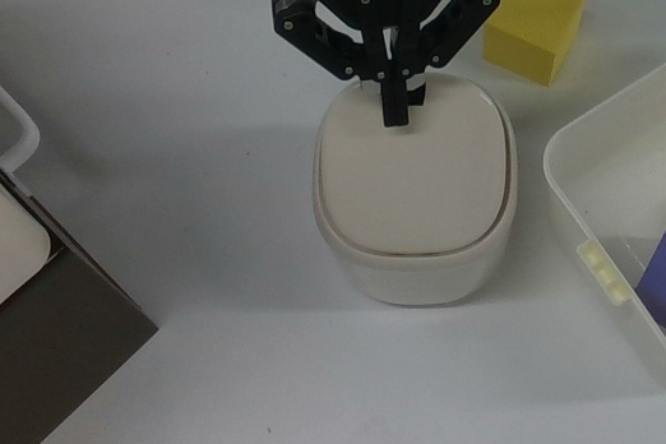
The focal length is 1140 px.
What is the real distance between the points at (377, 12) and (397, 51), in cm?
3.7
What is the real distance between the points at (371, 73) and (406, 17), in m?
0.047
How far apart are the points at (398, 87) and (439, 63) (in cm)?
2.9
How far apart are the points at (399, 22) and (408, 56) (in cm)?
2.9
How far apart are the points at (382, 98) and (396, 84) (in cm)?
1.6
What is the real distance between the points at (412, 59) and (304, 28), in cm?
6.6
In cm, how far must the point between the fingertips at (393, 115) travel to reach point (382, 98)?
2.2
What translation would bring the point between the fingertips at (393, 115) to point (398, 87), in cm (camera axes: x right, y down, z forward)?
0.6, -1.8, -2.8
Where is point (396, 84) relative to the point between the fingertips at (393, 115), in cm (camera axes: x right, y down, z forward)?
0.4, -1.9, -2.9
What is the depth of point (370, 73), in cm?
65.0
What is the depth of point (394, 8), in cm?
62.5
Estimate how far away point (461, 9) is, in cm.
64.3
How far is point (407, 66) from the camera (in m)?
0.652
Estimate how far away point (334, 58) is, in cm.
63.8
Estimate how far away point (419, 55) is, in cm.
65.5
